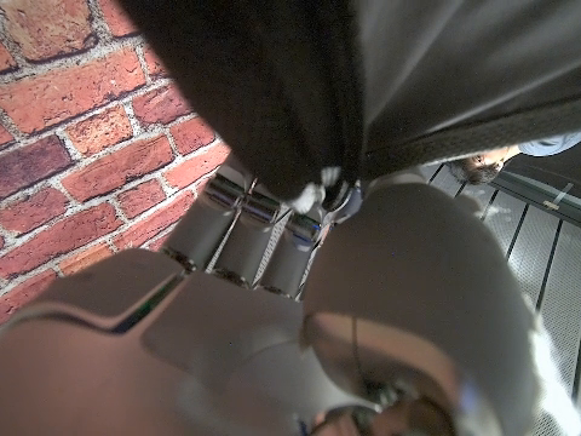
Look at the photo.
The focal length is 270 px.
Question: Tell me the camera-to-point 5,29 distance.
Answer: 320 millimetres

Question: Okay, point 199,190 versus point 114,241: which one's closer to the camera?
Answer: Point 114,241

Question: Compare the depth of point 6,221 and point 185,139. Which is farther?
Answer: Point 185,139

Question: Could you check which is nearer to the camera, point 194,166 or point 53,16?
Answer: Point 53,16

